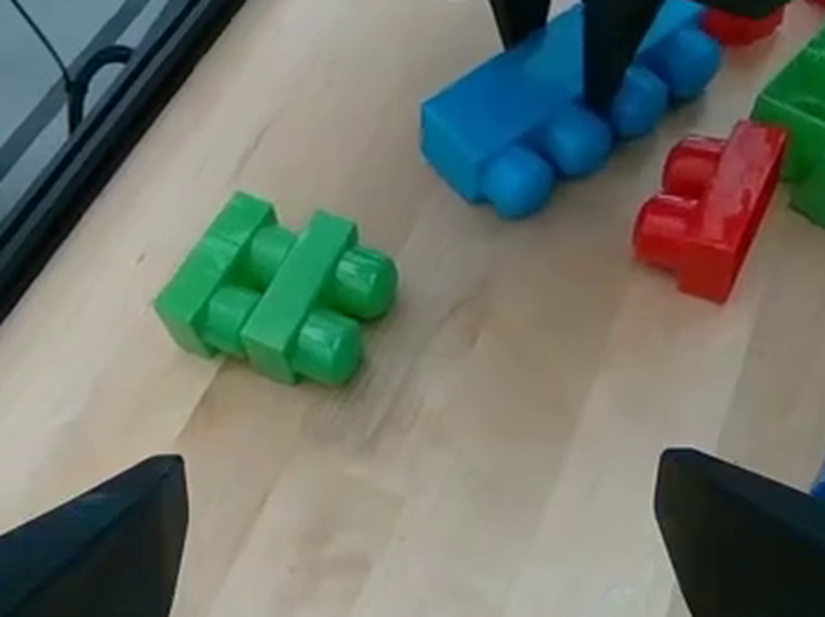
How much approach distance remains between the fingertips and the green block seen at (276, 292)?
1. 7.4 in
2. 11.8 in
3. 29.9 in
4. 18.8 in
1
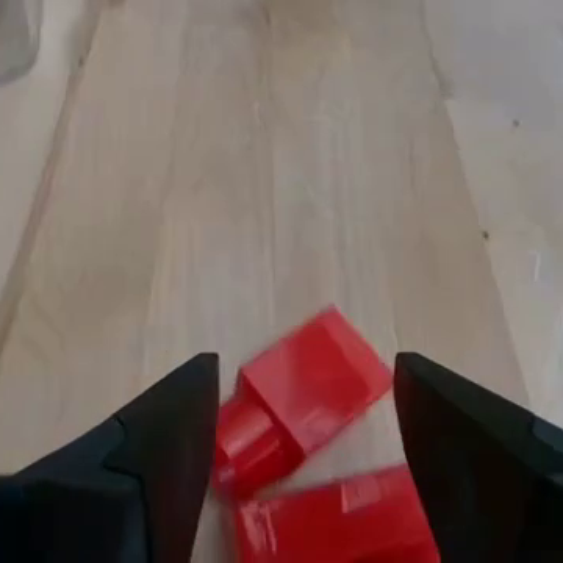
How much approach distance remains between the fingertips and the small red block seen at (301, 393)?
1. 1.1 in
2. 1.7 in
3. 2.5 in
1
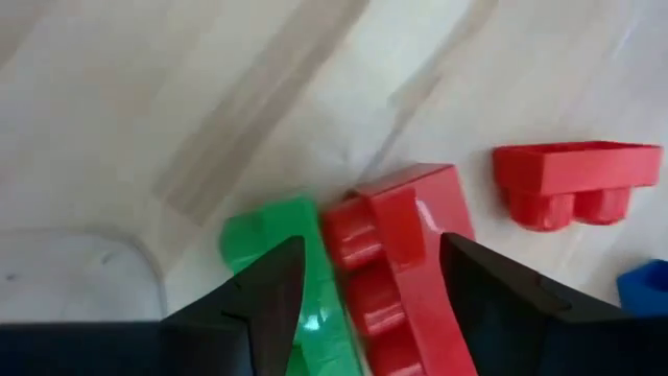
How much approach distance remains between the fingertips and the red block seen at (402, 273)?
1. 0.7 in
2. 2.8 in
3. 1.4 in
1
